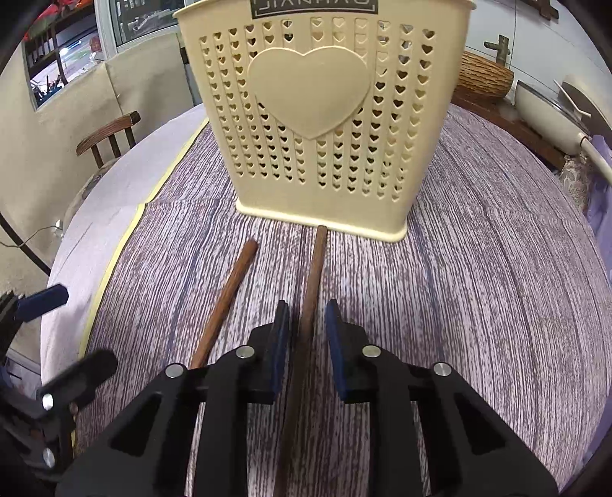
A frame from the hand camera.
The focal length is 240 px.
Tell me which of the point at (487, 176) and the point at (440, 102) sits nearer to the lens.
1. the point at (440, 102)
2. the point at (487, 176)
1
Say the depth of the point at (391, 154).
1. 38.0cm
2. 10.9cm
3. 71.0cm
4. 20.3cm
2
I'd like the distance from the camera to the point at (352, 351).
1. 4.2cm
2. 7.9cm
2
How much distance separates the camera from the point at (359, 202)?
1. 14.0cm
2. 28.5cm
1
